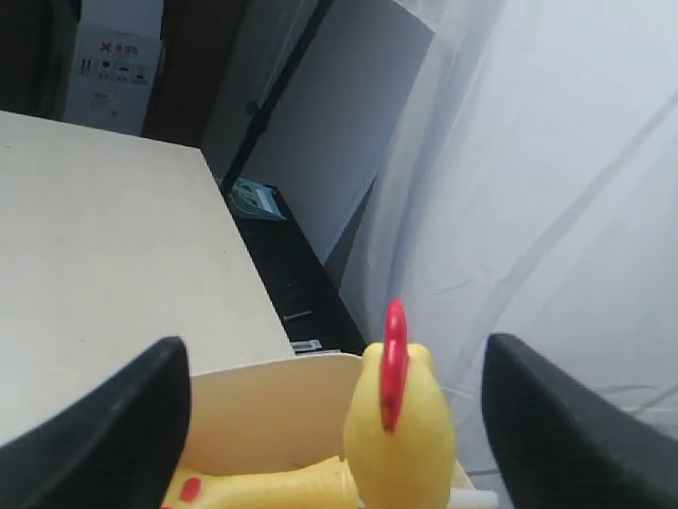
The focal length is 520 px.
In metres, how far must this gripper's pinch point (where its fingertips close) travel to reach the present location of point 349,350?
0.820

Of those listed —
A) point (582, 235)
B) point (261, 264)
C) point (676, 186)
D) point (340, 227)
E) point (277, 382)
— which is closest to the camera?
point (277, 382)

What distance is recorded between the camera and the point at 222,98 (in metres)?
1.765

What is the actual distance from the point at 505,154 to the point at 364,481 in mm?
464

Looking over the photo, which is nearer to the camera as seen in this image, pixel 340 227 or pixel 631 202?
pixel 631 202

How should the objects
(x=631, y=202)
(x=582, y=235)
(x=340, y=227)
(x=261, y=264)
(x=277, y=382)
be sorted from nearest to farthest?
(x=277, y=382) → (x=631, y=202) → (x=582, y=235) → (x=261, y=264) → (x=340, y=227)

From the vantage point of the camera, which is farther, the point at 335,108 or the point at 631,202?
the point at 335,108

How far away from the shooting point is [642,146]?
44.1 cm

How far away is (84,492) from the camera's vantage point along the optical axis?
7.2 cm

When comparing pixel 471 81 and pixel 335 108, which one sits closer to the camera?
pixel 471 81

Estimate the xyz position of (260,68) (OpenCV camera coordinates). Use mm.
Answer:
(-233, -494, 1579)

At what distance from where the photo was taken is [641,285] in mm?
429

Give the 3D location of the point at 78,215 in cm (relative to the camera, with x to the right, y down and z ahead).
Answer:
(-29.3, -1.9, 59.6)

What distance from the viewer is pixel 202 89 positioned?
1.749m

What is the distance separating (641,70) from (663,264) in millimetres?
167

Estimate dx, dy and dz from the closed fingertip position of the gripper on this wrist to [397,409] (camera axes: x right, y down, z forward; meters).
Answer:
(0.019, 0.021, 0.036)

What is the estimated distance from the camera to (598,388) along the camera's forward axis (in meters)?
0.457

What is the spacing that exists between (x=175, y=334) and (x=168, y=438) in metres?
0.445

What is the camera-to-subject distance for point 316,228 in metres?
1.156

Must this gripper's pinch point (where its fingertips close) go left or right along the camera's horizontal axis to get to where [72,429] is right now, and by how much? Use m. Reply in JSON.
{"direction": "left", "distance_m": 0.039}

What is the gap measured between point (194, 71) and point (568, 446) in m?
1.770

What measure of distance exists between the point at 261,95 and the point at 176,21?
32.9 centimetres

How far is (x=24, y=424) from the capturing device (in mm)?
392

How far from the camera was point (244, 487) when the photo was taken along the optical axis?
319 mm

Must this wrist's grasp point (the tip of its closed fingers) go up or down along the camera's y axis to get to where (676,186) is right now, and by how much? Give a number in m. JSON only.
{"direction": "up", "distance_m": 0.068}

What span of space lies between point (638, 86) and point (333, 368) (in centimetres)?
35.0

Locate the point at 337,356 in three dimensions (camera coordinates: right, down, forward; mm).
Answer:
(0, 94, 395)
